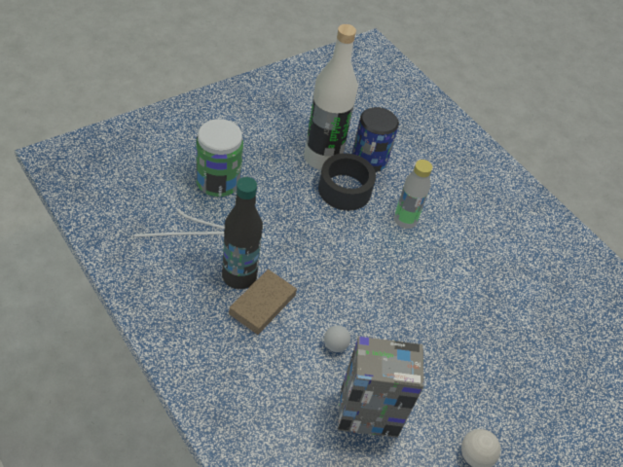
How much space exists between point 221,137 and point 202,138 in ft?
0.104

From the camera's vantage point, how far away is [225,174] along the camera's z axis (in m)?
1.338

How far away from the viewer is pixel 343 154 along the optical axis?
142.8 cm

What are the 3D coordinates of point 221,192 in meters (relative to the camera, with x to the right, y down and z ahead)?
(-0.163, -0.075, 1.372)

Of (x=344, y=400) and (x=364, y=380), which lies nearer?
(x=364, y=380)

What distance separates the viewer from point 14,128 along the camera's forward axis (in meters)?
2.648

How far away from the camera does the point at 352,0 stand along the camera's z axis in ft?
11.061

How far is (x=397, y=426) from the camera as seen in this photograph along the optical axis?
3.635 feet

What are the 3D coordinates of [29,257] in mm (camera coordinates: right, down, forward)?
(-867, 73, 2327)

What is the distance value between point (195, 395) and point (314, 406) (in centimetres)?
18.2

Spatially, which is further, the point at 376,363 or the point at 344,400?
the point at 344,400

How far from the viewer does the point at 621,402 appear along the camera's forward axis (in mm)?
1223

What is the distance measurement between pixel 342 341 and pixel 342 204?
30.4cm

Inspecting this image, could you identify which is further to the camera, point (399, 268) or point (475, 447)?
point (399, 268)

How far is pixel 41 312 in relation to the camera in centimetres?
221.3

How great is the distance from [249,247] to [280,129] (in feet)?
1.339

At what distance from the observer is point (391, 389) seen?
102.1cm

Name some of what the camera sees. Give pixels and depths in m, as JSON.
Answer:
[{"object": "bottle", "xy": [242, 237], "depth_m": 1.160}]
